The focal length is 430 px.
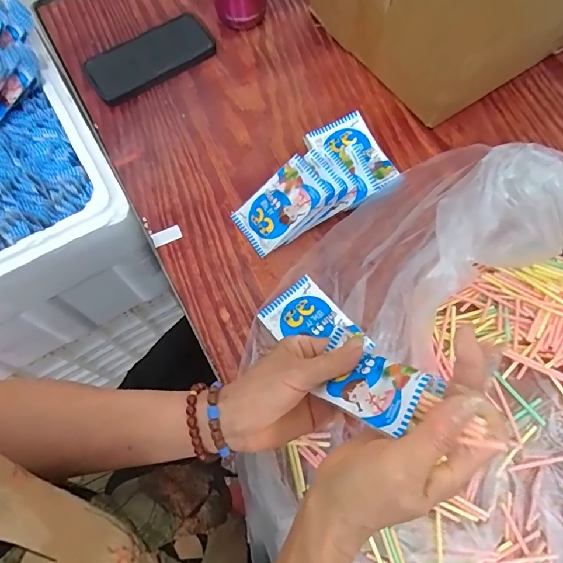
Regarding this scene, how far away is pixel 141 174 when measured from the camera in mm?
526

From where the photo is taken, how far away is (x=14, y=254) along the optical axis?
0.465 metres

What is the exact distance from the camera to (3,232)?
1.642ft

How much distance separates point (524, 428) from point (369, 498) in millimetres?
242

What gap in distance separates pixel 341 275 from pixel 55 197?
1.145ft

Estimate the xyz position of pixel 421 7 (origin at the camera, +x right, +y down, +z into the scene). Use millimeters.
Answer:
(142, -277, 438)

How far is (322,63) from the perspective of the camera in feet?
1.879

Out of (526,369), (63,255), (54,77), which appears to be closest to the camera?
(526,369)

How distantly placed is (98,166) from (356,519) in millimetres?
463

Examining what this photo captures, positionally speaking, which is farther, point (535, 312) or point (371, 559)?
point (535, 312)

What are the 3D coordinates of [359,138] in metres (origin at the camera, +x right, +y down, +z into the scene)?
(0.091, -0.166, 0.505)

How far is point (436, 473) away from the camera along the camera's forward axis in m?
0.247

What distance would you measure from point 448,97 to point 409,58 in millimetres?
63

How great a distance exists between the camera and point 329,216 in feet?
1.567

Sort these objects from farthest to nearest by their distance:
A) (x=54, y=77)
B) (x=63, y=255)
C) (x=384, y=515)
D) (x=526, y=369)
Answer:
(x=54, y=77), (x=63, y=255), (x=526, y=369), (x=384, y=515)

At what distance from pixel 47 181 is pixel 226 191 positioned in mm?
217

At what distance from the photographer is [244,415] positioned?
12.76 inches

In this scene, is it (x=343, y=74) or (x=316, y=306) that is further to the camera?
(x=343, y=74)

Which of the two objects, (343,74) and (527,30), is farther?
(343,74)

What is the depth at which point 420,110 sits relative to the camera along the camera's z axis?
0.524 meters

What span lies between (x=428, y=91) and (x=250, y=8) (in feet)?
0.920

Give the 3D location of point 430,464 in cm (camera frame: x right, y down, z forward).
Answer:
(8.4, 10.3, 24.5)

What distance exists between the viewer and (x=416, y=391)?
27.3 cm
